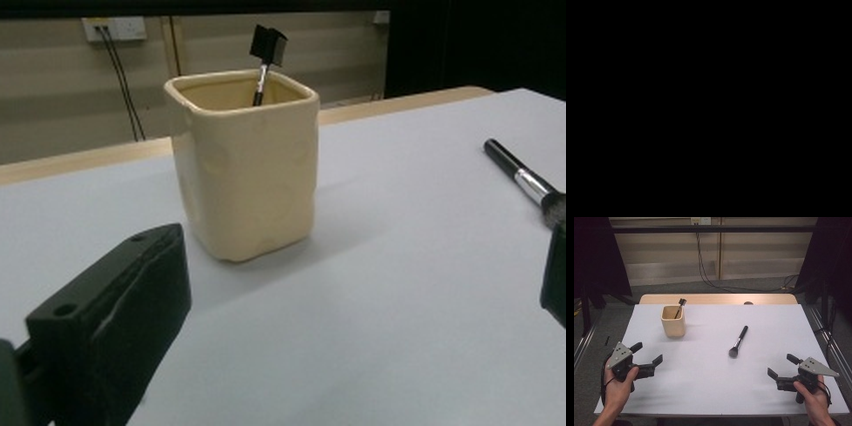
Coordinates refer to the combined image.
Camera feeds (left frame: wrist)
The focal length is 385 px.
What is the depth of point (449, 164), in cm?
41.7
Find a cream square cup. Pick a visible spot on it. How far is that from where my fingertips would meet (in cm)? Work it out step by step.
Where the fingertips would meet: pixel (360, 237), depth ≈ 11.4 cm
Cream square cup: pixel (245, 164), depth ≈ 22.2 cm
Ahead = object depth − fingertip depth = 22.2 − 11.4 = 10.8 cm
Right of the fingertips ≈ -5.8 cm
Down from the fingertips ≈ -3.5 cm
Total distance = √(ahead² + right² + down²) = √(10.8² + (-5.8)² + (-3.5)²) = 12.7 cm
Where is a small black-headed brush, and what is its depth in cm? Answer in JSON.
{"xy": [266, 56], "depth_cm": 27.5}
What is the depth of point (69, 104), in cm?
122.5
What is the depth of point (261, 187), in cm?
23.7
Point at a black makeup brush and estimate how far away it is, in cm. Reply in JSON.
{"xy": [533, 183], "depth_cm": 35.6}
